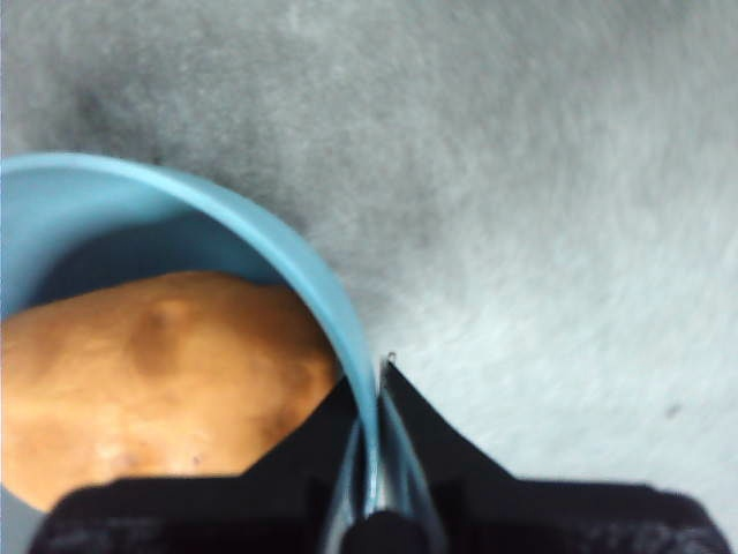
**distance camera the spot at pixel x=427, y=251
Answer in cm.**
It's about 15.2 cm away.

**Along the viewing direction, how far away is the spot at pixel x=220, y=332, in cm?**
About 11.6 cm from the camera.

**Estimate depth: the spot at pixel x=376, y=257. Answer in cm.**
About 15.5 cm.

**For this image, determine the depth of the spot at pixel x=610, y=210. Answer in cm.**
Its depth is about 14.0 cm.

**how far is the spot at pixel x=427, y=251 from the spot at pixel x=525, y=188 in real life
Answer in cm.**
Estimated: 3.2 cm.

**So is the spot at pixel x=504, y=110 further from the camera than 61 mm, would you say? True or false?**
true

